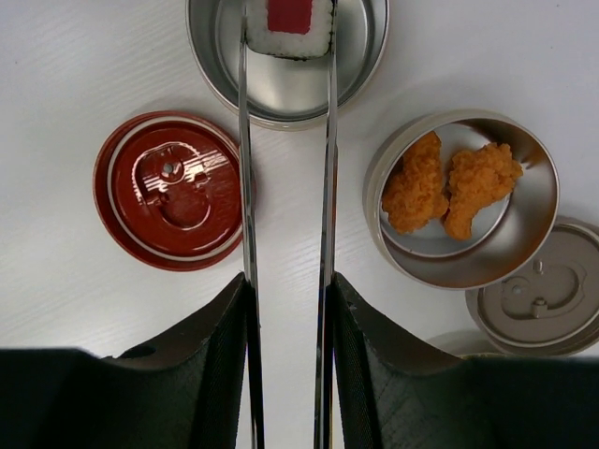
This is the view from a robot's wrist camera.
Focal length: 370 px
<question>The red lid at 167,194 width? A rough figure will do.</question>
<answer>Around 106 mm across.</answer>
<question>From where this photo was taken, how far away is the red lid at 167,194? A rough figure will do.</question>
<answer>The camera is 275 mm from the red lid at 167,194.</answer>
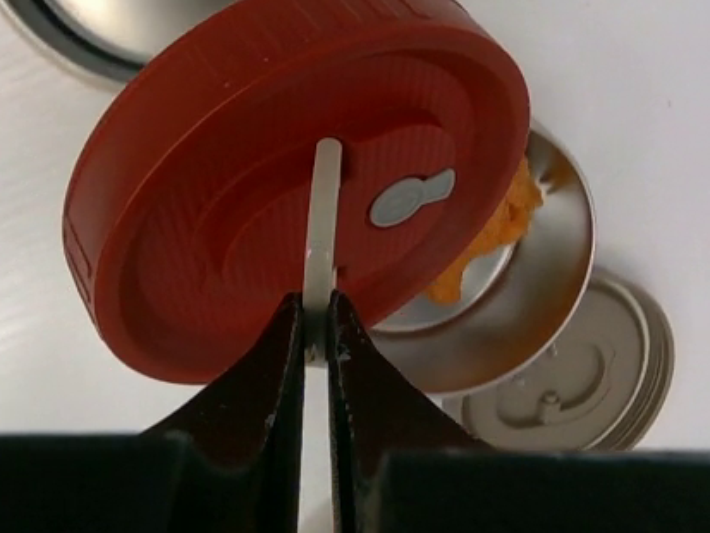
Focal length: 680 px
<question>The lid at 188,189 width? A rough figure will do.</question>
<answer>Around 97 mm across.</answer>
<question>From where this photo was taken, how far away is the lid at 188,189? A rough figure will do.</question>
<answer>The camera is 131 mm from the lid at 188,189.</answer>
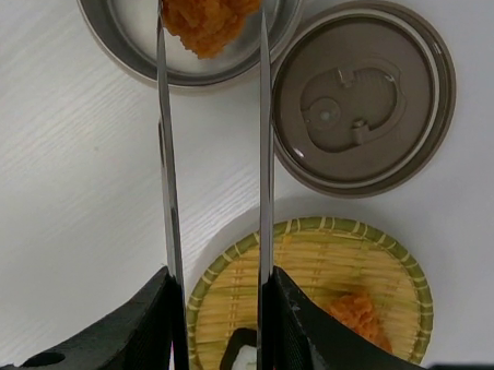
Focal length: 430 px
<question>The grey lid width? A rough figure will do.</question>
<answer>Around 109 mm across.</answer>
<question>From where this photo was taken, how far away is the grey lid? A rough figure will do.</question>
<answer>The camera is 262 mm from the grey lid.</answer>
